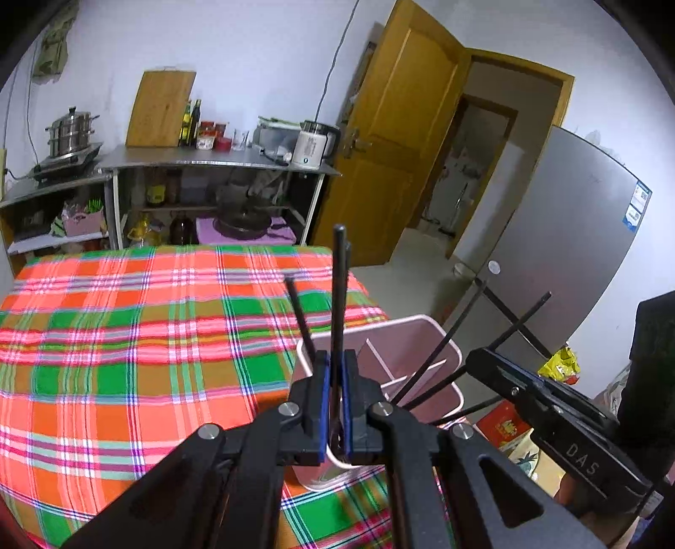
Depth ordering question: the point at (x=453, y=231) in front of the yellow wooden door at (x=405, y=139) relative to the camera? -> no
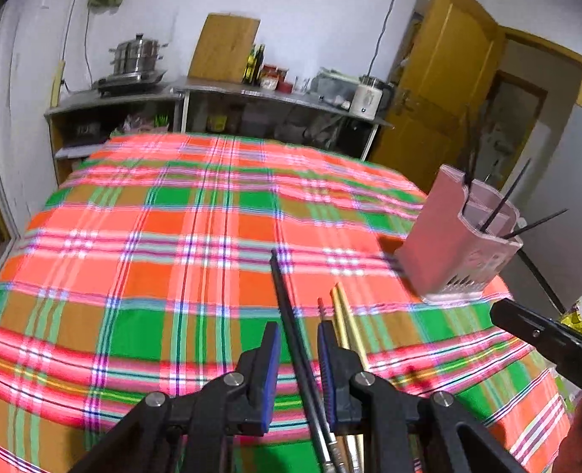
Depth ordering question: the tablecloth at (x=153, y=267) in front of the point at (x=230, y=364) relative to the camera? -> no
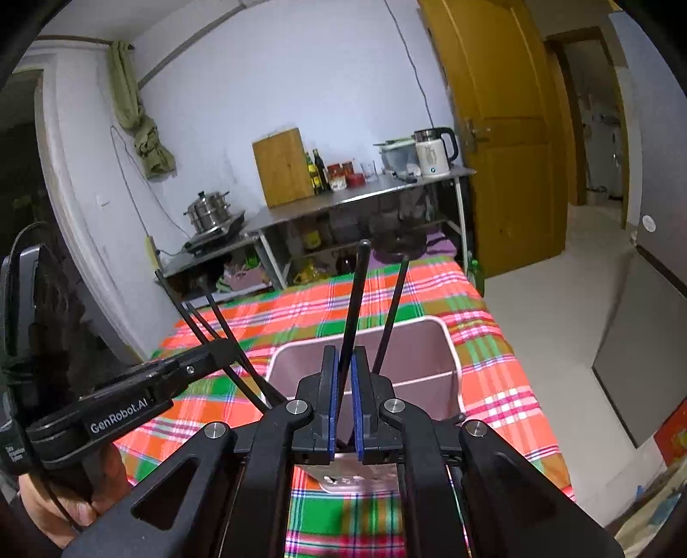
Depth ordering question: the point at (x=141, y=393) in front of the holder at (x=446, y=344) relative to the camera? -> yes
